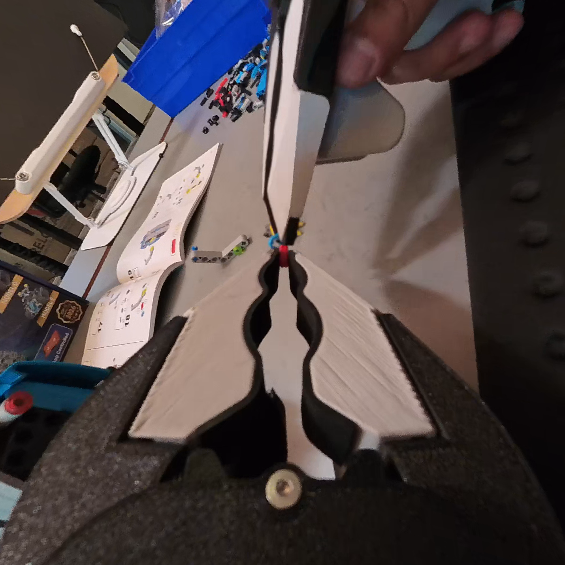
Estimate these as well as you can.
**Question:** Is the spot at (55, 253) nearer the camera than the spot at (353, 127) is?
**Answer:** No.

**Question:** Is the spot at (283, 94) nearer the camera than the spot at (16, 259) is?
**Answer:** Yes.

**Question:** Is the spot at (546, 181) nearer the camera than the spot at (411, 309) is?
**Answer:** Yes.

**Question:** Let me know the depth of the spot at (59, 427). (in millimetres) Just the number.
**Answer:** 135

